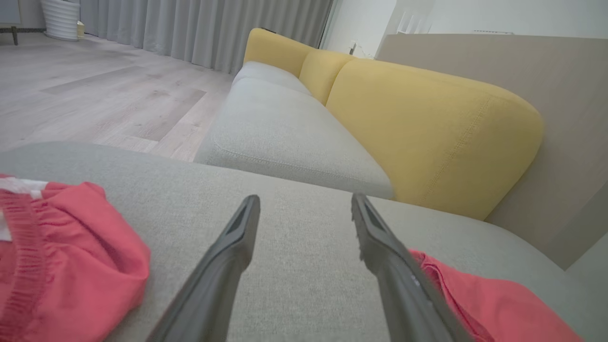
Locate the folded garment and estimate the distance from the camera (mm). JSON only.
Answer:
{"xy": [499, 304], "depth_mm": 236}

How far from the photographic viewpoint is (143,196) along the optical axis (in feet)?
0.892

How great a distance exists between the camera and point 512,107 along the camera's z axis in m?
0.562

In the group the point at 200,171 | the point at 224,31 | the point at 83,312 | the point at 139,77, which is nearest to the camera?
the point at 83,312

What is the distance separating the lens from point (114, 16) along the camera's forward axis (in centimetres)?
276.9

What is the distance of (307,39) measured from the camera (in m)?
3.301

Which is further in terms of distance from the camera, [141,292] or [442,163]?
[442,163]

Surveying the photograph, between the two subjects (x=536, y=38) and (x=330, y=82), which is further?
(x=330, y=82)

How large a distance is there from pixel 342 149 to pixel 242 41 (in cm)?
322.8

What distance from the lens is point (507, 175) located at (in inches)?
25.20

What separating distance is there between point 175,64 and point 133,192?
10.323ft

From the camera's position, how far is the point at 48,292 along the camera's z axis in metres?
0.133

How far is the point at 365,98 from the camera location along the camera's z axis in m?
1.082

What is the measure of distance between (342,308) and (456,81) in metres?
0.747

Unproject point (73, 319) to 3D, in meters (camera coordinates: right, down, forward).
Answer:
(-0.138, 0.083, 0.130)

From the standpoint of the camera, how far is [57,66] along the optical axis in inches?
60.77

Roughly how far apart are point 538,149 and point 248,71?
5.485ft

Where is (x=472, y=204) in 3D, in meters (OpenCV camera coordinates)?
(0.506, 0.070, 0.683)
